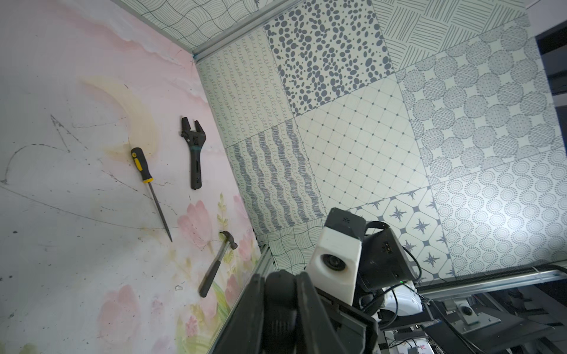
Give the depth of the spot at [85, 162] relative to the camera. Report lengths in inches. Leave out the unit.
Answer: 11.5
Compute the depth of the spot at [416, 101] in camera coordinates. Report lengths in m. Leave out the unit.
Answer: 0.616
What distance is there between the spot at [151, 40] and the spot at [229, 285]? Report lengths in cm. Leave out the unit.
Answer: 62.5
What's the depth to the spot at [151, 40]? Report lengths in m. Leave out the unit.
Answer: 0.515
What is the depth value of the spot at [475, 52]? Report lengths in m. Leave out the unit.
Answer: 0.565
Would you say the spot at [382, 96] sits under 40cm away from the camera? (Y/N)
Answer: N.
